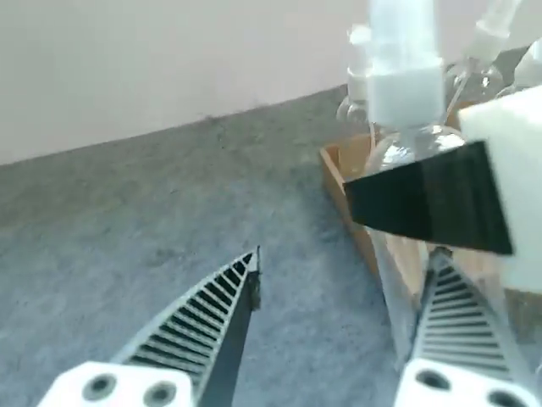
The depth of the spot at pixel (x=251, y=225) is 324 mm.
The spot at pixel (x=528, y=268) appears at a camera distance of 73 mm.
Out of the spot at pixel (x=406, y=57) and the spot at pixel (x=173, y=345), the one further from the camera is the spot at pixel (x=406, y=57).
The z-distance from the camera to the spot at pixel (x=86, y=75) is 423 mm.
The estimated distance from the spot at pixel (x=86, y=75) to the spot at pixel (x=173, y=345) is 416 mm.
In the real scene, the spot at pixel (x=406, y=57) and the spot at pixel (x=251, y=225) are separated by 229 mm, point to point.
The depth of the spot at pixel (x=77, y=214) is 374 mm.
